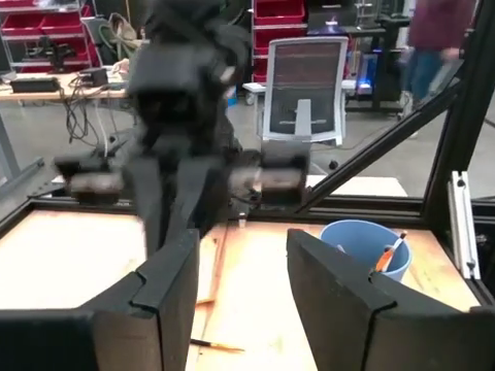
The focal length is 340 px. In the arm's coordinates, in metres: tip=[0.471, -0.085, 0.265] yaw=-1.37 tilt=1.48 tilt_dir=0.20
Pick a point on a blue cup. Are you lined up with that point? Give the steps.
Blue cup: at (363, 237)
Where the gripper would land, going straight down: below the image
Offset right in the image ≈ 0.154 m
Offset up in the image ≈ 0.222 m
Image right, in the arm's axes = (cos(yaw), sin(yaw)) = (cos(-1.37), sin(-1.37)) = (0.199, -0.980)
Image up, in the arm's axes = (-sin(yaw), cos(yaw)) = (0.980, 0.199)
Move = offset right × image right + offset up × image up = 0.154 × (0.199, -0.980) + 0.222 × (0.980, 0.199) = (0.248, -0.107) m
Goal = tip + move = (0.471, -0.085) + (0.248, -0.107) = (0.719, -0.192) m
Length of the move = √(0.248² + (-0.107)²) = 0.270 m
Lined up (within 0.02 m)? 0.270 ≥ 0.02, so no
